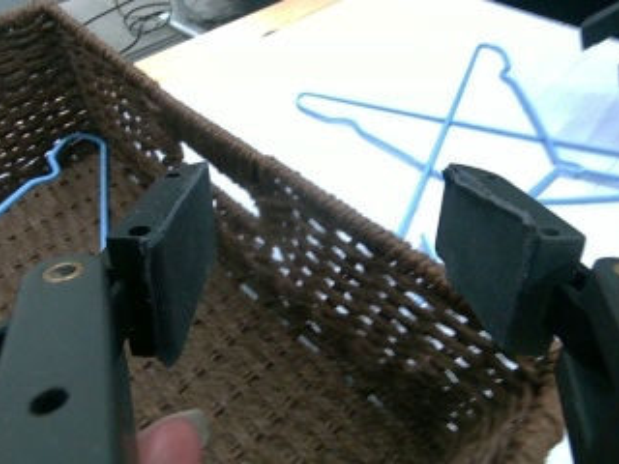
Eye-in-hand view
(1) Pixel column 47, row 70 or pixel column 471, row 383: which one is farther away from the camera? Format: JSON
Solution: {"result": "pixel column 47, row 70"}
(2) Pixel column 478, row 401 or pixel column 223, row 285: which one is farther away from the camera? Format: JSON
Solution: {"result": "pixel column 223, row 285"}
(3) Pixel column 126, row 285 or pixel column 558, row 188: which one is farther away from the camera? Format: JSON
Solution: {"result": "pixel column 558, row 188"}
(4) Pixel column 115, row 115 is how far from the camera? I need it in cm. Format: JSON
Solution: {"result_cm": 30.3}
(5) Straight-line distance, pixel column 471, row 383 to pixel column 126, row 285? I need it in cm. Format: JSON
Solution: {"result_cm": 14.1}
